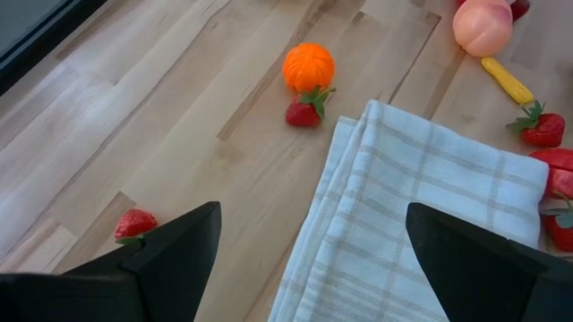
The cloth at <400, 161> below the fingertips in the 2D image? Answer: No
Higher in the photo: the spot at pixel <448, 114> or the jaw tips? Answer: The spot at pixel <448, 114>
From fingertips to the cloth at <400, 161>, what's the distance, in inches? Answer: About 6.5 in
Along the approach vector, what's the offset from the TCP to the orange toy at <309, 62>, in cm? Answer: About 20.1 cm
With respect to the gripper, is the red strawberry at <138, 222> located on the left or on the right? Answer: Left
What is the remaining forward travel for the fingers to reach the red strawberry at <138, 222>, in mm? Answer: About 115 mm
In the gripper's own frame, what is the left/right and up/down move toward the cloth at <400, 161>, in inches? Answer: Right 3.3 in, down 1.1 in
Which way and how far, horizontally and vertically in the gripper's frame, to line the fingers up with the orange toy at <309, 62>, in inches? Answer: Right 0.3 in, up 2.1 in
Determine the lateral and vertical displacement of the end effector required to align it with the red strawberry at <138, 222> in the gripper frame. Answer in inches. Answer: Left 5.4 in, down 2.9 in
